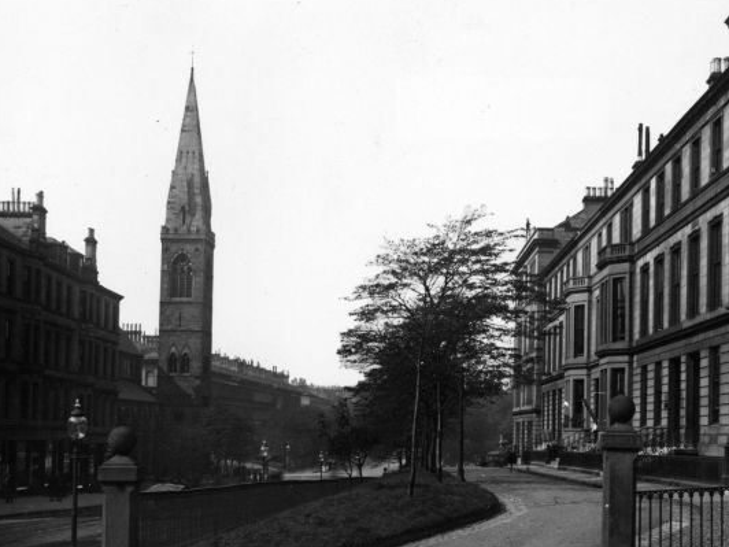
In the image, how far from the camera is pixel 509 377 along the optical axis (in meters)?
41.1

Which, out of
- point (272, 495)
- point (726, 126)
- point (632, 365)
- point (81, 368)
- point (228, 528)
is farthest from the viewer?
point (81, 368)

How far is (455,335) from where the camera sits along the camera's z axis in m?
37.3

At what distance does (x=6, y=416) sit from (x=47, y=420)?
657 centimetres

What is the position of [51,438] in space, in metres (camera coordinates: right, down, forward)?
(-20.29, 10.71, 68.28)

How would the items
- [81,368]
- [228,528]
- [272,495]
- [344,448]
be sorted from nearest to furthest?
[228,528] → [272,495] → [344,448] → [81,368]

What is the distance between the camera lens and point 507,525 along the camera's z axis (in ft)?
70.3

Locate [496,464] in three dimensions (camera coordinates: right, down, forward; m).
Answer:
(9.56, 13.76, 73.88)

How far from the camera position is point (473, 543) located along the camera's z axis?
18.9m

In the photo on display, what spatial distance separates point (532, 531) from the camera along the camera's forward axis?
19.9m

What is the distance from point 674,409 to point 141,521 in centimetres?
3300

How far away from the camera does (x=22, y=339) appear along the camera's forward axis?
6348 centimetres

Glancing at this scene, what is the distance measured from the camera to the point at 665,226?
4537 cm

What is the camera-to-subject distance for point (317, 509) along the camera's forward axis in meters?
22.2

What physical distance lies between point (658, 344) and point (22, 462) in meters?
39.2

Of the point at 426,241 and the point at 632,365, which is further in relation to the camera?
the point at 632,365

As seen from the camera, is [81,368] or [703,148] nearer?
[703,148]

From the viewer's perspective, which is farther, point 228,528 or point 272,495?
point 272,495

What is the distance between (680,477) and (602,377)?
82.9 ft

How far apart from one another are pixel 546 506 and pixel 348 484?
9765mm

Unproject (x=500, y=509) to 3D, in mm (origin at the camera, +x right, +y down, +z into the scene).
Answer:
(3386, 5851, 25355)

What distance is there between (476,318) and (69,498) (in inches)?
1116

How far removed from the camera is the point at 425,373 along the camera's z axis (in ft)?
118
